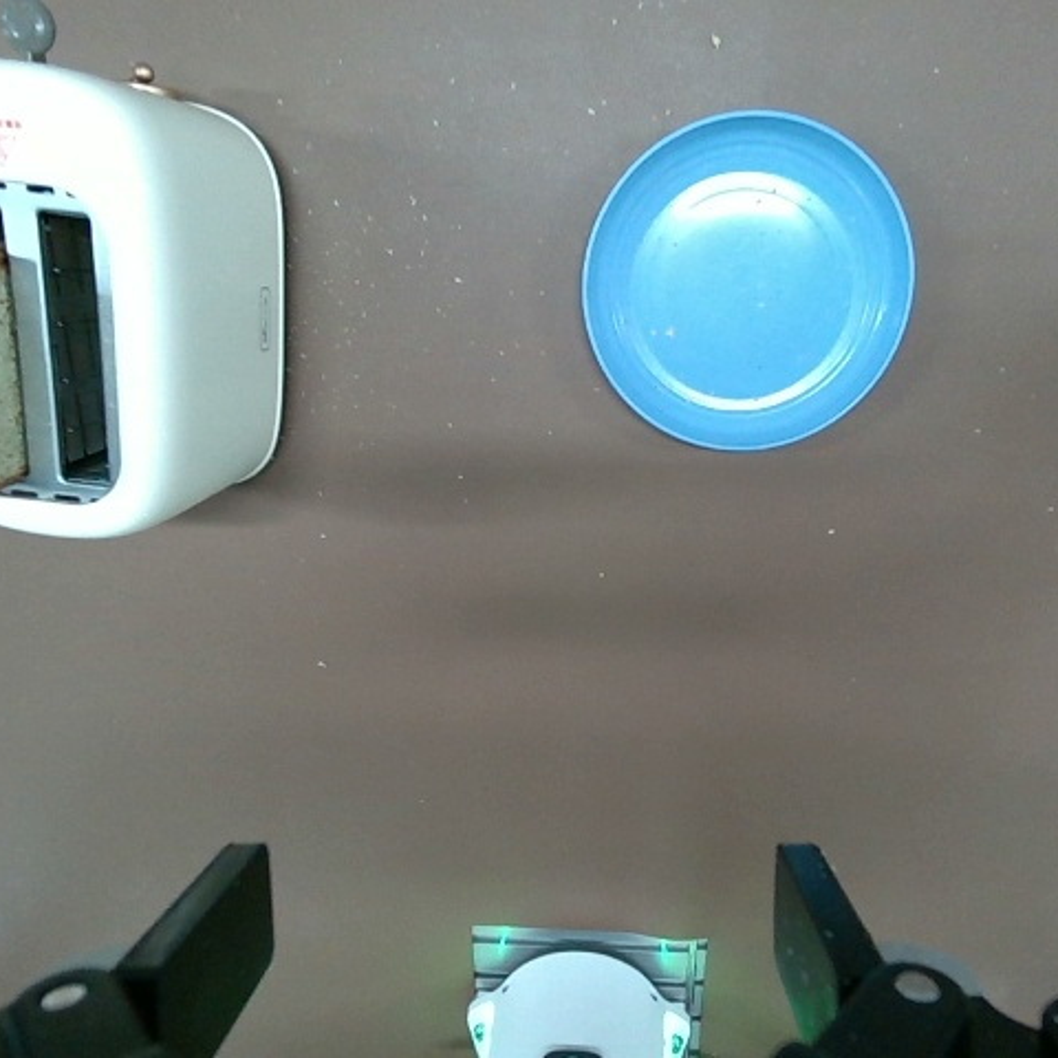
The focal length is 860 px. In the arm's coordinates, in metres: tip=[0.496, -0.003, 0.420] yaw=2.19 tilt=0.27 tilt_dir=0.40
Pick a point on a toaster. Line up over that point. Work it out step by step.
Toaster: pixel (128, 197)
Where the gripper would land: (601, 411)
Error right in the picture ≈ -0.208 m
Error up in the picture ≈ 0.132 m
Picture right, in the arm's axes = (cos(yaw), sin(yaw)) = (cos(2.19), sin(2.19)) = (-0.580, 0.814)
Picture up, in the arm's axes = (-sin(yaw), cos(yaw)) = (-0.814, -0.580)
Move = error right × picture right + error up × picture up = -0.208 × (-0.580, 0.814) + 0.132 × (-0.814, -0.580) = (0.013, -0.246) m
Goal = tip + move = (0.496, -0.003) + (0.013, -0.246) = (0.509, -0.249) m
Distance to move = √(0.013² + (-0.246)²) = 0.246 m
Lined up before moving (within 0.02 m)? 0.246 ≥ 0.02, so no
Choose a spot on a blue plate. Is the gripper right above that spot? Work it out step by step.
Blue plate: pixel (752, 265)
Where the gripper would land: (601, 411)
Error right in the picture ≈ 0.094 m
Error up in the picture ≈ 0.091 m
Picture right, in the arm's axes = (cos(yaw), sin(yaw)) = (cos(2.19), sin(2.19)) = (-0.580, 0.814)
Picture up, in the arm's axes = (-sin(yaw), cos(yaw)) = (-0.814, -0.580)
Move = error right × picture right + error up × picture up = 0.094 × (-0.580, 0.814) + 0.091 × (-0.814, -0.580) = (-0.129, 0.024) m
Goal = tip + move = (0.496, -0.003) + (-0.129, 0.024) = (0.367, 0.021) m
Distance to move = √((-0.129)² + 0.024²) = 0.131 m
Lined up (within 0.02 m)? 0.131 ≥ 0.02, so no
